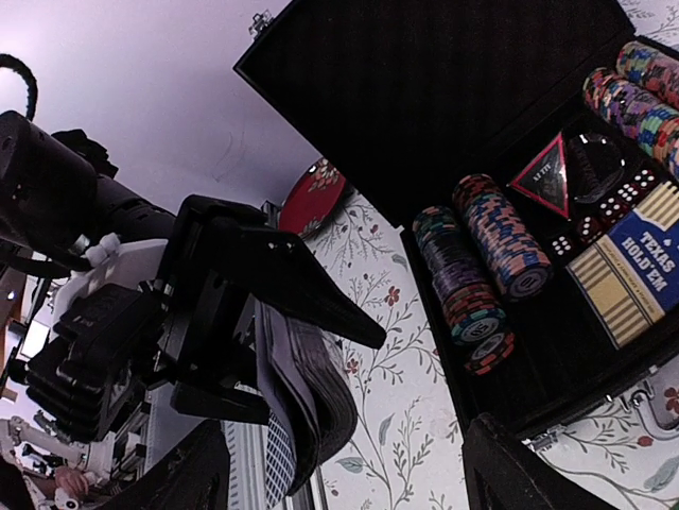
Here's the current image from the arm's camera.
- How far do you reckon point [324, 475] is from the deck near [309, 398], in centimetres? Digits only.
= 23.8
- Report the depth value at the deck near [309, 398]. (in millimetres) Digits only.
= 108
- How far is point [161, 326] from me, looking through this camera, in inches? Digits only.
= 4.5
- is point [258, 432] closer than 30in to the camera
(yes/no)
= Yes.
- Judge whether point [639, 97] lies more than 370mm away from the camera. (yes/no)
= No.
